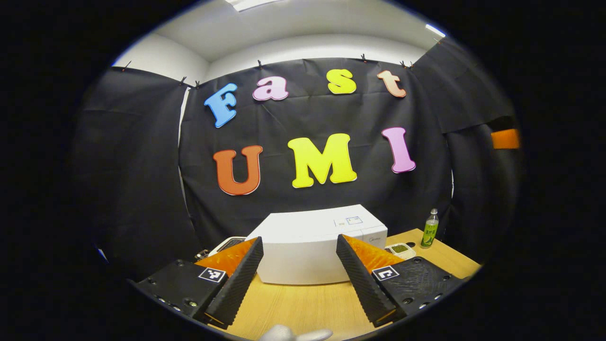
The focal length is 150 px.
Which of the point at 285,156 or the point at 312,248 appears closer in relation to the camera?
the point at 312,248

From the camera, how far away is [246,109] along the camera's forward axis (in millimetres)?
776

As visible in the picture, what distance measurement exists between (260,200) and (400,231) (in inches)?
32.26

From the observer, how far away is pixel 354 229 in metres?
0.352

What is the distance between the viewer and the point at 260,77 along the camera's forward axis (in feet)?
2.586

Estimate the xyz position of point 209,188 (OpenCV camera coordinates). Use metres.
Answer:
(-0.516, 0.098, 0.733)

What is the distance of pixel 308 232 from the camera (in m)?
0.374

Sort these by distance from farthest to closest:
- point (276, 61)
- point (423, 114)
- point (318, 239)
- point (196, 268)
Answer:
1. point (276, 61)
2. point (423, 114)
3. point (318, 239)
4. point (196, 268)

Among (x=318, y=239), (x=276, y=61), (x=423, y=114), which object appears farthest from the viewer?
(x=276, y=61)

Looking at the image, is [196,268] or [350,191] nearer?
[196,268]

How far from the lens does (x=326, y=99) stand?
0.782m

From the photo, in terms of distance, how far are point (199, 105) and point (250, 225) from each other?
943 millimetres

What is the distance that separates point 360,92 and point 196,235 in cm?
145.2

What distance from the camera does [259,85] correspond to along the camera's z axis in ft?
2.565

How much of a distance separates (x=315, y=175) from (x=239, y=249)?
26.50 inches

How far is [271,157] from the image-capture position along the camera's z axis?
0.773m

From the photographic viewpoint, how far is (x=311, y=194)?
30.26 inches

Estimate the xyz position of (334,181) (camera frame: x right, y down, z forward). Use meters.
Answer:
(0.172, 0.046, 0.763)

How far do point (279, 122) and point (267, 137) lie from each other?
4.45 inches

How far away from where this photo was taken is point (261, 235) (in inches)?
14.62

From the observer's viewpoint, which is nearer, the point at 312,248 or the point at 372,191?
the point at 312,248

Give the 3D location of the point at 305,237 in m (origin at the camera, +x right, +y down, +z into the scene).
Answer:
(0.009, 0.182, 0.349)

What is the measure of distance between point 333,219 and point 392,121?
2.431 ft
